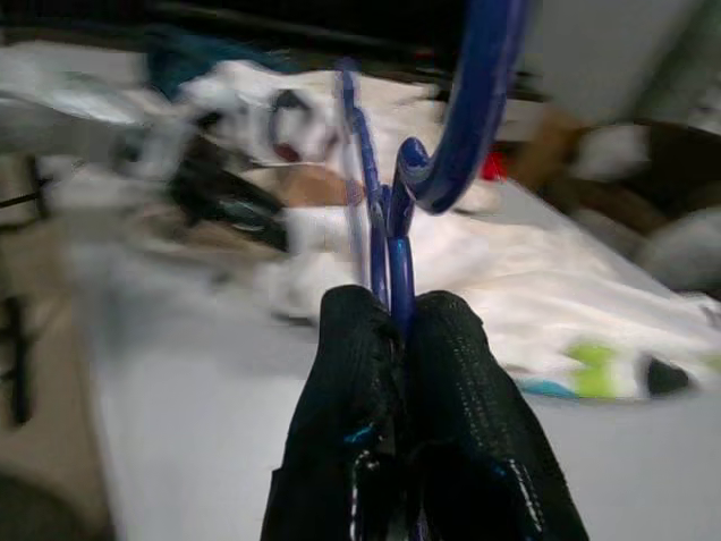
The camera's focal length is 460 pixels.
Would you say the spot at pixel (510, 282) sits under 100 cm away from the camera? yep
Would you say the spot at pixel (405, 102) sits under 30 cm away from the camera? nope
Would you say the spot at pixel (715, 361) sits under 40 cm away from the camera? nope
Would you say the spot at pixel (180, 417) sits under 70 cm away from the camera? yep
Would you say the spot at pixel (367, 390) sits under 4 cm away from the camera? nope
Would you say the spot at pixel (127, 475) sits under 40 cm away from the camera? yep
